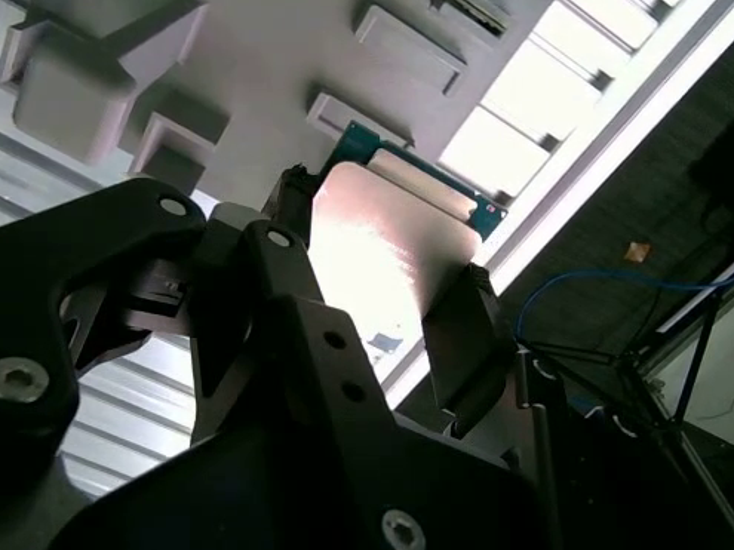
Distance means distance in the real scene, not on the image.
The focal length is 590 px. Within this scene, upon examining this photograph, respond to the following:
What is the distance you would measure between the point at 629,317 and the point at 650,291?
0.256 feet

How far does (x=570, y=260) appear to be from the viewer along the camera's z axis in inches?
51.48

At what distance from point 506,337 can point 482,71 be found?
0.664 feet

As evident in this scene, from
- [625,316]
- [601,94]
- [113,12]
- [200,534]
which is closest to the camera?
[200,534]

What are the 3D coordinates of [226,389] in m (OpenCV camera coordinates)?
(-0.024, 0.020, 0.100)

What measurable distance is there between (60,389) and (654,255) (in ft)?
4.594

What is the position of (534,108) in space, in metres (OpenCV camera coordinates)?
(0.089, -0.088, 0.319)

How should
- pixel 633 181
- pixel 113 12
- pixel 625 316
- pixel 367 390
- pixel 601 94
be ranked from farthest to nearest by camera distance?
pixel 625 316 → pixel 633 181 → pixel 601 94 → pixel 113 12 → pixel 367 390

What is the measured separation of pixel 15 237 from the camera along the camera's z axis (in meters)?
0.083

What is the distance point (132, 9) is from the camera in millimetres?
279

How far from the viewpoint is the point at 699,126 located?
1157mm

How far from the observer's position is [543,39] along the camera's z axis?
300 millimetres

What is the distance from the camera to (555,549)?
0.073 metres

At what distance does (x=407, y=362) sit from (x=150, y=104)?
232 millimetres

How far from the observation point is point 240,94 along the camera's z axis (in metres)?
0.302

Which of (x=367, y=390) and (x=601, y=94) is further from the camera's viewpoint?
(x=601, y=94)

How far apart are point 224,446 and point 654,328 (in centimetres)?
133.1

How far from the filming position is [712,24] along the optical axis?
300mm

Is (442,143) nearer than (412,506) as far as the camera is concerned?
No

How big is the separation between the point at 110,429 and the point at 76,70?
1.125ft

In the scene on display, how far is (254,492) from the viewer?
6.8 cm

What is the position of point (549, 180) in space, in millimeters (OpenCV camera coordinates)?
(103, -54, 341)

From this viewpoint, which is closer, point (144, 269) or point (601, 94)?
point (144, 269)
